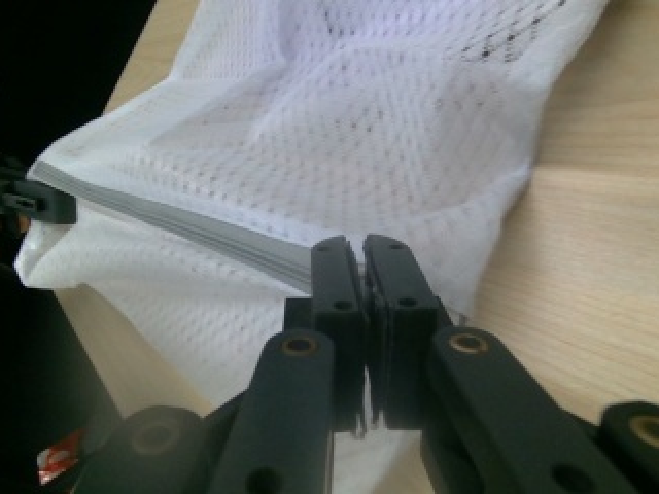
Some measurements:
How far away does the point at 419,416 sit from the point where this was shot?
0.077 metres

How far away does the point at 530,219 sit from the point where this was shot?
0.161 metres

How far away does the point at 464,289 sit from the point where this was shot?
0.136 metres

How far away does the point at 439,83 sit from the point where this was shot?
0.166 metres

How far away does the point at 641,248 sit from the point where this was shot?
0.136 metres

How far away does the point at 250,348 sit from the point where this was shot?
0.169 metres

